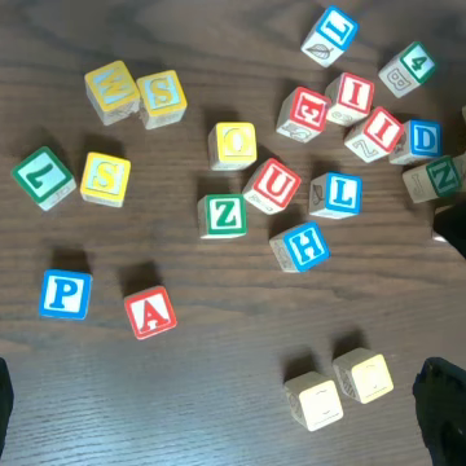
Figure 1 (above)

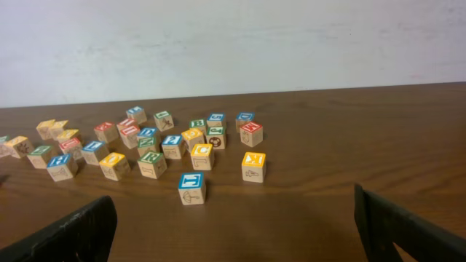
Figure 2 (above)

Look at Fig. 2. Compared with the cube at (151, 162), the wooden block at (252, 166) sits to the right in the photo.
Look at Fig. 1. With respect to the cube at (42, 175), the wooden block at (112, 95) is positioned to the right in the frame.
